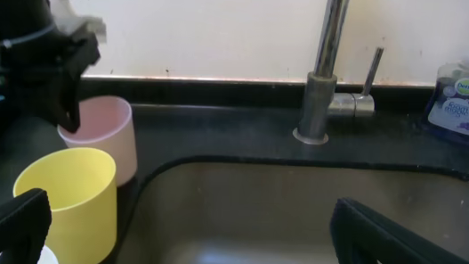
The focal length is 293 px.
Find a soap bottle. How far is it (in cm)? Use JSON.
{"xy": [457, 111], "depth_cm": 40.1}
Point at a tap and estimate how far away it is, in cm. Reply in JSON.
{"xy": [328, 61], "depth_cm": 36.3}
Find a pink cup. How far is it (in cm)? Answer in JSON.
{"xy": [103, 138], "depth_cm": 28.3}
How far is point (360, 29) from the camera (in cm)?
44.3
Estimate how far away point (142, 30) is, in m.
0.47
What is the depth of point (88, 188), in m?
0.27
